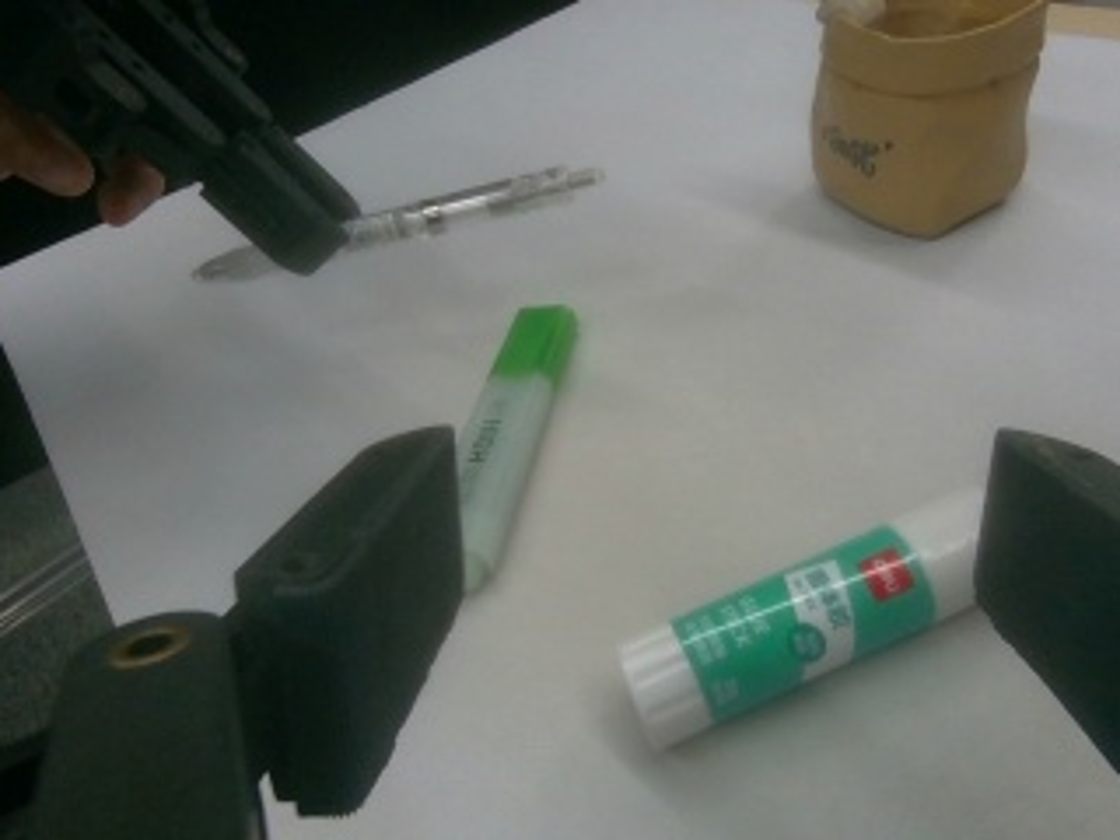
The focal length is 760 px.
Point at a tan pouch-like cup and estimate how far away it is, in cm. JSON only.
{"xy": [925, 68], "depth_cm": 25.1}
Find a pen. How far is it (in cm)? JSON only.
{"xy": [495, 453], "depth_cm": 23.6}
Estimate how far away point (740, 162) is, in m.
0.365
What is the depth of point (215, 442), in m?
0.287
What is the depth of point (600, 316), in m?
0.299
